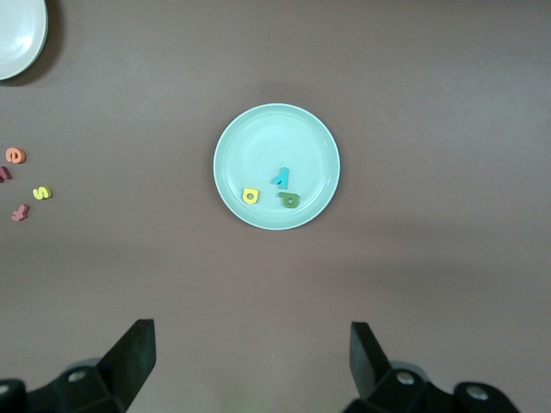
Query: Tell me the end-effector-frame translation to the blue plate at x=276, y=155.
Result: right 1.3 centimetres, up 10.0 centimetres, forward 39.0 centimetres
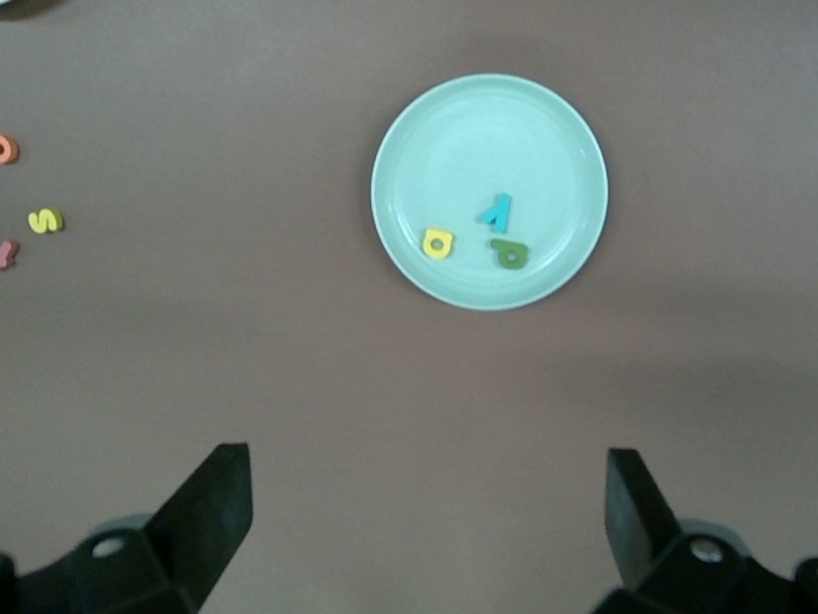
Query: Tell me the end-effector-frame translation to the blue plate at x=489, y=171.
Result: right 2.8 centimetres, up 7.7 centimetres, forward 37.5 centimetres
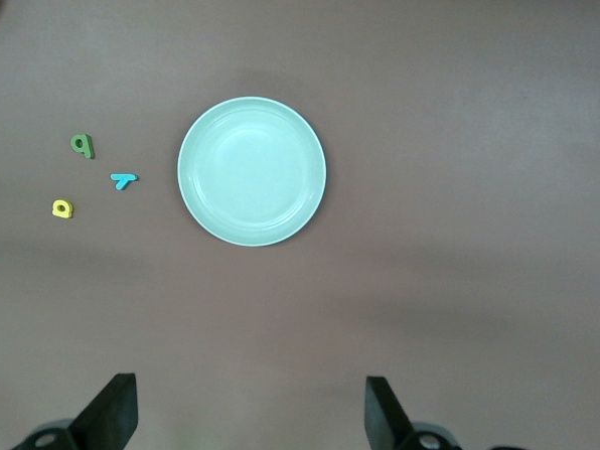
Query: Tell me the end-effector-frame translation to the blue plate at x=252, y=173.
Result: left 2.5 centimetres, up 11.1 centimetres, forward 39.4 centimetres
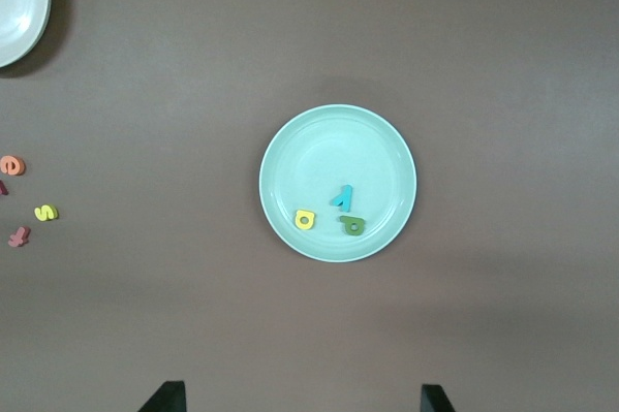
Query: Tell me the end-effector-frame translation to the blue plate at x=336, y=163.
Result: right 1.8 centimetres, up 12.6 centimetres, forward 37.3 centimetres
